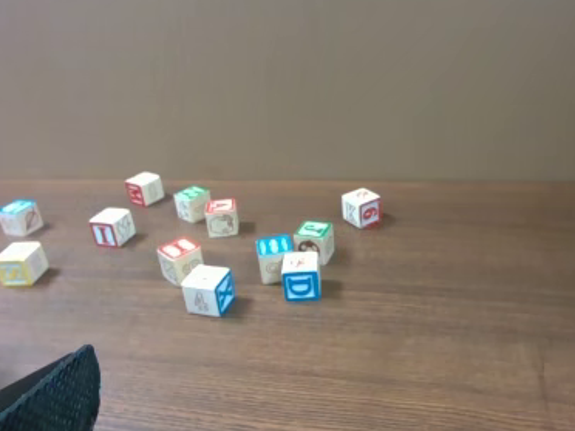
Prompt: In the image, which direction should the blue-faced cube at column 207, row 286 be nudged to increase its distance from the red-faced cube at column 362, row 201, left or right?
Response: Left

Prompt: If the photo were flipped upside down, which of the blue-faced cube at column 207, row 286 or the red-faced cube at column 362, row 201 would end up nearer the top edge?
Response: The blue-faced cube

Prompt: If a laser pointer's dot moved from the red-faced cube at column 362, row 201 to the blue-faced cube at column 207, row 286 on a screen displaying this picture, would it travel right or left?
Response: Left

